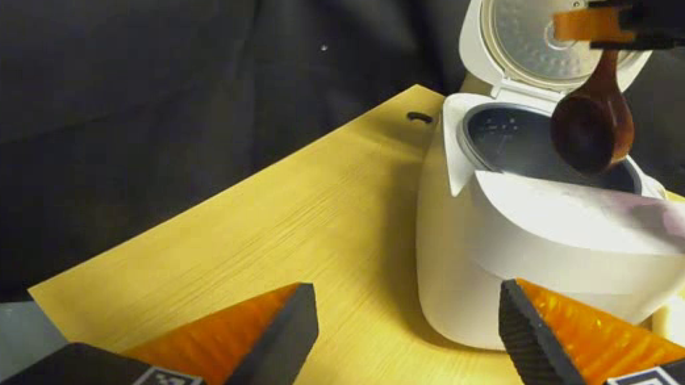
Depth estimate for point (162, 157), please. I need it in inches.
34.6

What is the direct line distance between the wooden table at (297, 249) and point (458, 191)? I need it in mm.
184

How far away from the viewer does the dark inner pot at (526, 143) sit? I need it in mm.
474

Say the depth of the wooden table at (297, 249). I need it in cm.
42.0

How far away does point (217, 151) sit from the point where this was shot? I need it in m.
1.005

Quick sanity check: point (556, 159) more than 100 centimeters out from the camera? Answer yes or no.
no

